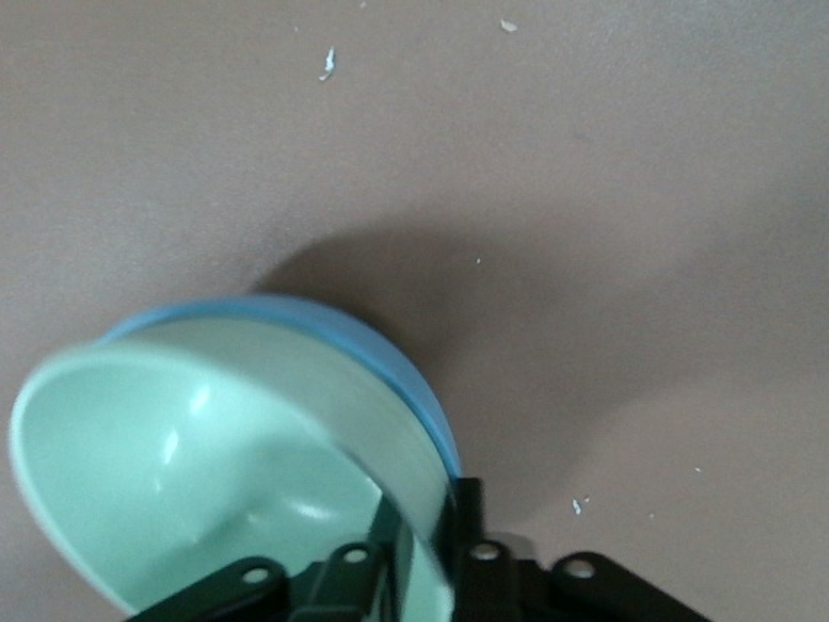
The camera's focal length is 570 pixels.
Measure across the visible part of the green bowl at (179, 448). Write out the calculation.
Physical size ~ 12.2 cm
Opposite edges: (10, 440), (445, 501)
Size in pixels = sqrt((445 - 10)**2 + (501 - 440)**2) = 439 px
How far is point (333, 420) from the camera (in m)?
0.133
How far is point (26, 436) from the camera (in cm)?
15.6
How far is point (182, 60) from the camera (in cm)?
18.7
